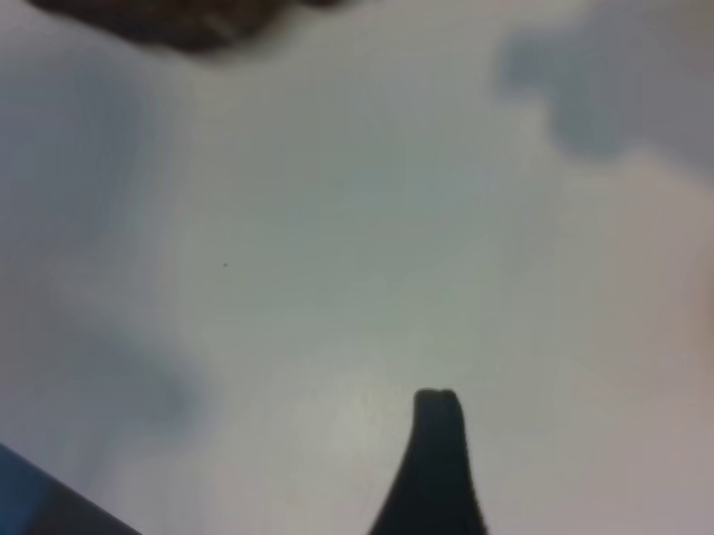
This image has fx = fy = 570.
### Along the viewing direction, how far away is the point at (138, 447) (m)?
About 0.322 meters.

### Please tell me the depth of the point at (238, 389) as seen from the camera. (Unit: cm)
About 31.3 centimeters.

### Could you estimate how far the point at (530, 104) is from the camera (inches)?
About 11.4 inches.

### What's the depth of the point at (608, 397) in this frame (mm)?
About 285 millimeters.

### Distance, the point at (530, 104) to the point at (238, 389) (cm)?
About 21.4 centimeters.

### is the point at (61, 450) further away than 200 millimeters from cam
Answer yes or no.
Yes.

